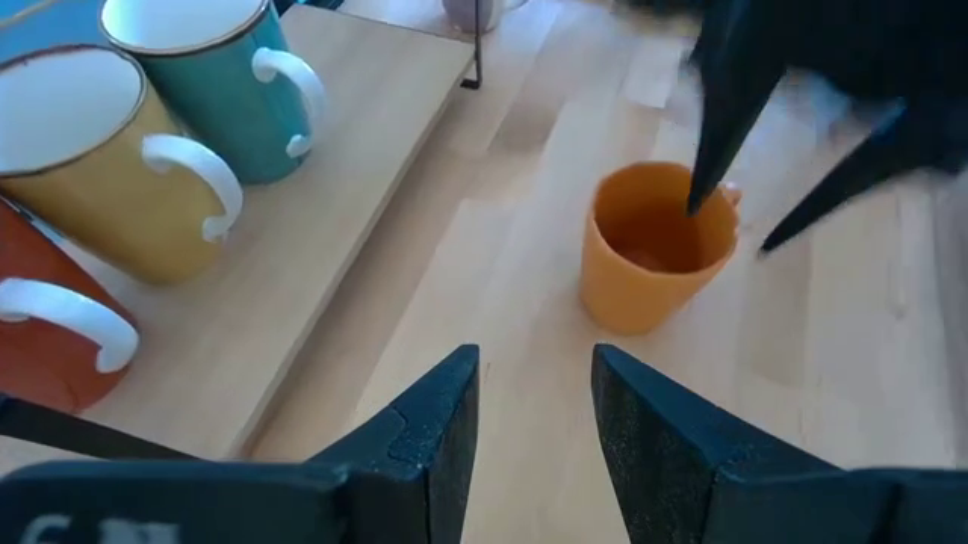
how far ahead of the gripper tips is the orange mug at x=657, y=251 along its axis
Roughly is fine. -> 0.25 m.
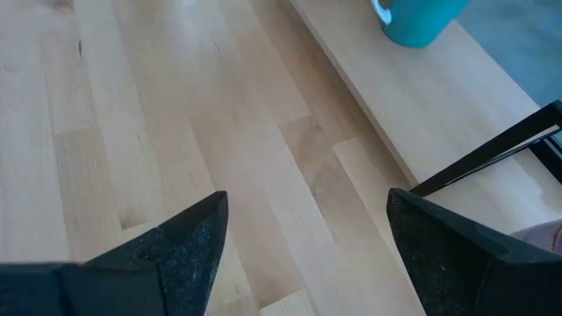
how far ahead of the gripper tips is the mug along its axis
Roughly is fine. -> 0.26 m.
